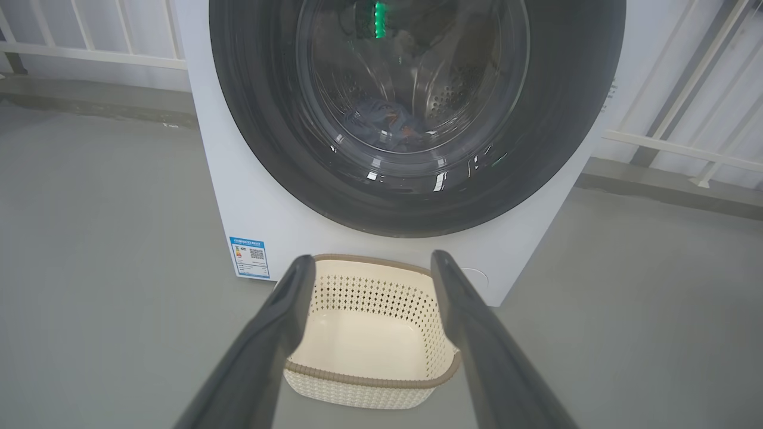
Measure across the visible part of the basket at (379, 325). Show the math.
Actual span ≈ 22.7 cm
Endpoints: (363, 407), (392, 262)
Span in the image = √((392 - 363)² + (407 - 262)²) = 148 px
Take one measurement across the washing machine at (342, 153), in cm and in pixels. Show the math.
Actual span ≈ 57.4 cm
Endpoints: (205, 153), (590, 153)
Span in the image = 590 - 205 = 385 px
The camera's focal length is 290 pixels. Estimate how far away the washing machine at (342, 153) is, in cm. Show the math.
Depth = focal length × actual span / span in the image = 290 × 57.4 / 385 = 43.2 cm
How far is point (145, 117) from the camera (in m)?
1.012
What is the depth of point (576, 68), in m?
0.325
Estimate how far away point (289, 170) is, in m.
0.423
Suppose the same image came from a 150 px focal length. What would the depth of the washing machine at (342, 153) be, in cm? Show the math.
Depth = focal length × actual span / span in the image = 150 × 57.4 / 385 = 22.4 cm
